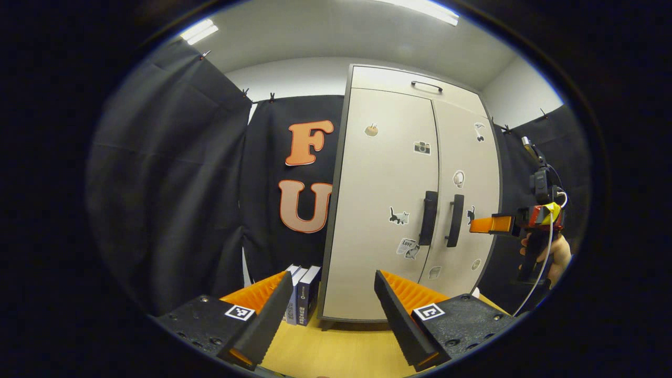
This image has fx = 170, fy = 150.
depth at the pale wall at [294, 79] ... 1056mm
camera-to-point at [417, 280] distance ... 367mm
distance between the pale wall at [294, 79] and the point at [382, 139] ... 1204mm
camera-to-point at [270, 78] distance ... 1085mm
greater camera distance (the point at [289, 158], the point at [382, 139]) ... the point at [289, 158]
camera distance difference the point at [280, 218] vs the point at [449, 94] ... 577mm
